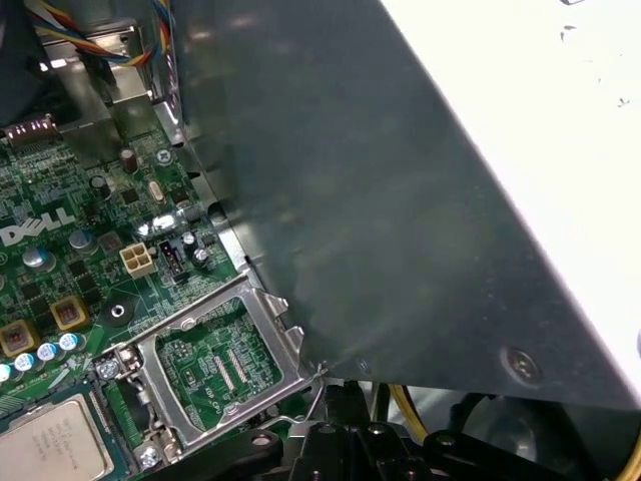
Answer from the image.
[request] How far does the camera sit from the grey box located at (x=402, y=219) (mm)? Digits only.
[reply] 65
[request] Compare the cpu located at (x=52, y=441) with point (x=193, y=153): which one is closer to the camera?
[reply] cpu located at (x=52, y=441)
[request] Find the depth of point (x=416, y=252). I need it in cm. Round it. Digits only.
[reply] 7
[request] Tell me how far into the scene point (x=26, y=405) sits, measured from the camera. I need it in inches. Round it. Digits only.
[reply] 6
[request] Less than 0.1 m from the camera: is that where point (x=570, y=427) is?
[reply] No
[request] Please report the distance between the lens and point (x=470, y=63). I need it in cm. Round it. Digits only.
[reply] 5
